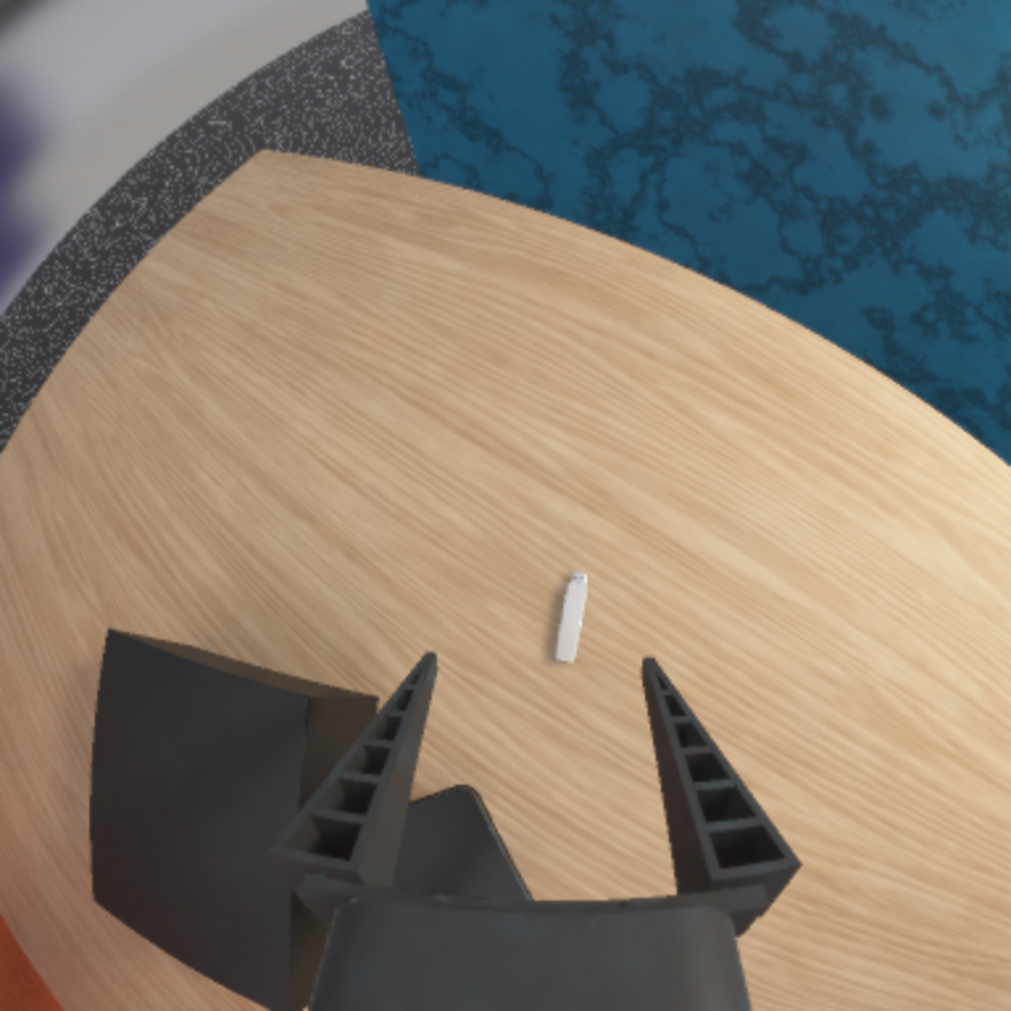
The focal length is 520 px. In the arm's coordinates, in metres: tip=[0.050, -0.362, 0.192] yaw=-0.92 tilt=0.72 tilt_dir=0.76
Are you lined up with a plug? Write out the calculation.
Plug: at (572, 617)
Spot straight below the gripper: (557, 672)
Offset right in the picture ≈ 0.007 m
Offset up in the picture ≈ 0.030 m
Picture right, in the arm's axes = (cos(yaw), sin(yaw)) = (cos(-0.92), sin(-0.92)) = (0.606, -0.796)
Picture up, in the arm's axes = (-sin(yaw), cos(yaw)) = (0.796, 0.606)
Move = offset right * picture right + offset up * picture up = 0.007 * (0.606, -0.796) + 0.030 * (0.796, 0.606) = (0.028, 0.013) m
New position = tip + move = (0.050, -0.362) + (0.028, 0.013) = (0.078, -0.349) m
Length of the move = sqrt(0.028^2 + 0.013^2) = 0.031 m
Lined up (within 0.02 m)? 0.031 >= 0.02, so no
